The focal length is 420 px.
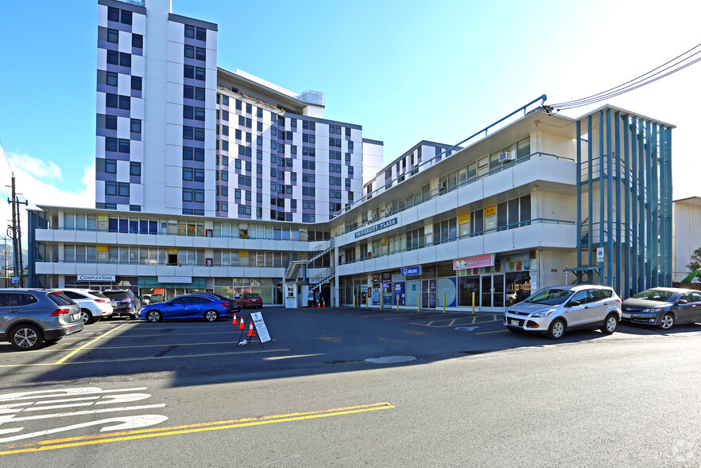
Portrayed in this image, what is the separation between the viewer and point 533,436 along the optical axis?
14.8 feet

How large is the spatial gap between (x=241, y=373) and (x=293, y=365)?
1.22m

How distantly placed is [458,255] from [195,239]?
101 feet

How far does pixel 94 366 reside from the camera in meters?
9.42

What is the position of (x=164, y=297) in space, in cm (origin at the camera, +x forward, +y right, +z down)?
(4431, -1942, 661)

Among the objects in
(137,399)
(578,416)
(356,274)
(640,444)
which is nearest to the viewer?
(640,444)

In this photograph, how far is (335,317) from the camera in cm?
2406

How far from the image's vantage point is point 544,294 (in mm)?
14508

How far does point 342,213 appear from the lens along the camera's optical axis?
43688 millimetres

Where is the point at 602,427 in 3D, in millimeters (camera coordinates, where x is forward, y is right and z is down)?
(4770, 2842, 2170)

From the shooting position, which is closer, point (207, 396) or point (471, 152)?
point (207, 396)

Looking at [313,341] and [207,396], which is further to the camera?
[313,341]

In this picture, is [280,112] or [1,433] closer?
[1,433]

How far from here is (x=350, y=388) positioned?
22.5 feet

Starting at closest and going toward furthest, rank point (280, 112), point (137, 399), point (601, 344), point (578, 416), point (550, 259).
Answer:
point (578, 416), point (137, 399), point (601, 344), point (550, 259), point (280, 112)

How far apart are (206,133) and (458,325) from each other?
143 feet

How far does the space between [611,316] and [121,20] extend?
55.6 m

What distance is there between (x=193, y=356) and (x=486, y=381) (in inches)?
284

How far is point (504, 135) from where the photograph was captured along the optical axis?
21.6 m

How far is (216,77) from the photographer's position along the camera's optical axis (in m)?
54.3

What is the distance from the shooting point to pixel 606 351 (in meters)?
10.4

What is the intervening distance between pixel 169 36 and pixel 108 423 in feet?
181

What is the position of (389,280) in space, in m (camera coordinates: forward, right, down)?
(35.44, 3.23, 3.89)
